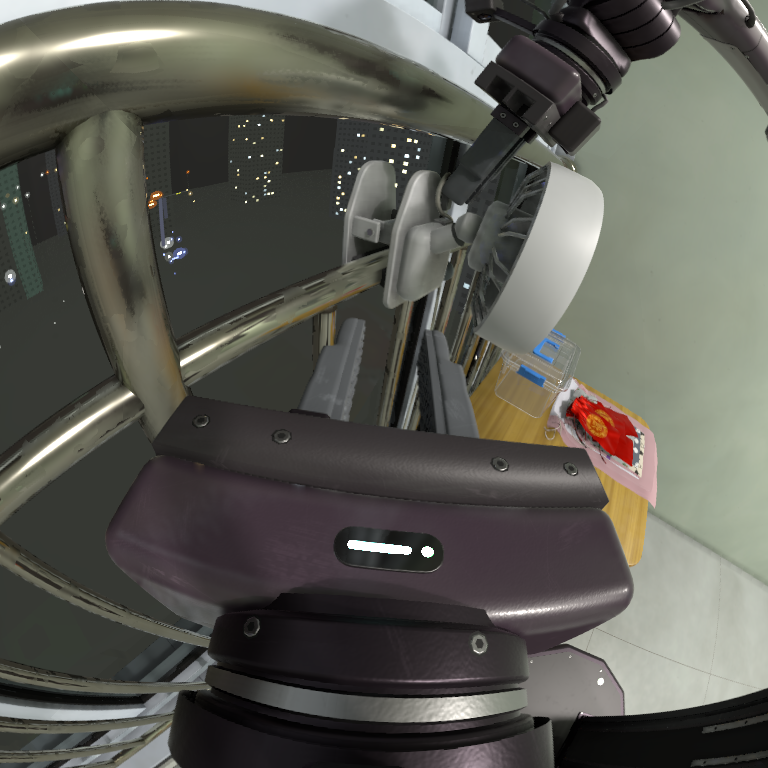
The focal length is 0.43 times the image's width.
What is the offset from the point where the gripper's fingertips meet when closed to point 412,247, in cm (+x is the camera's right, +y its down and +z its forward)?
(1.7, -8.0, 6.9)

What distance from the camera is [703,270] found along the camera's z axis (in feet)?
2.158

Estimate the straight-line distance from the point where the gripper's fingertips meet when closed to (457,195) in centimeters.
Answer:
14.2

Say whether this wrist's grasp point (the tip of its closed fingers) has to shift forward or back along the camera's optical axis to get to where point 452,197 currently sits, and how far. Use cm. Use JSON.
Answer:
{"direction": "forward", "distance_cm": 5.9}

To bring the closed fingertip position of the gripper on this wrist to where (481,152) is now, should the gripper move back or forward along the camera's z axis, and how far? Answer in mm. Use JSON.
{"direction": "forward", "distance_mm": 25}

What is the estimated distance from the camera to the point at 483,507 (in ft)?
0.208

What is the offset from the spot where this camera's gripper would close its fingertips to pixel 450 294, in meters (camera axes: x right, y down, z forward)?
(0.090, -0.105, 0.288)

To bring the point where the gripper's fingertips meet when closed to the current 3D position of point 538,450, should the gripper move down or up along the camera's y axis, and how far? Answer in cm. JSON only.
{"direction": "down", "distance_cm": 3.8}

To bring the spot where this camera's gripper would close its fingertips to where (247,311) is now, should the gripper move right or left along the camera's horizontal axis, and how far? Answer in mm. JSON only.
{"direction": "left", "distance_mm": 84}

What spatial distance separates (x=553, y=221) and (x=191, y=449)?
0.180 m

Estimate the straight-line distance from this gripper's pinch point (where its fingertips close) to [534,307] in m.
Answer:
0.081

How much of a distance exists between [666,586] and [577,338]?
3.818 feet

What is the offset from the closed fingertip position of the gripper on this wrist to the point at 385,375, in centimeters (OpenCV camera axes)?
(-0.2, 1.0, 25.9)

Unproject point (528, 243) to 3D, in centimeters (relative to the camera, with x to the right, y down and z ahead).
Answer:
(7.4, -7.2, 14.9)

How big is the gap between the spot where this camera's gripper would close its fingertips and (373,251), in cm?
16.1

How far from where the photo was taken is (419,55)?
0.220 m

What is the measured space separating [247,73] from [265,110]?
0.102ft

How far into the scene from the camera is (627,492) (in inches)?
26.77

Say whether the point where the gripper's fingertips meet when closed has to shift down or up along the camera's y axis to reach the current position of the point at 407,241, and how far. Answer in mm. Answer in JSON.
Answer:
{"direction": "up", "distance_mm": 85}

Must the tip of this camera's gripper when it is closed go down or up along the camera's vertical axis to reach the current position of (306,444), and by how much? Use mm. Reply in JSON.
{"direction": "down", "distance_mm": 34}
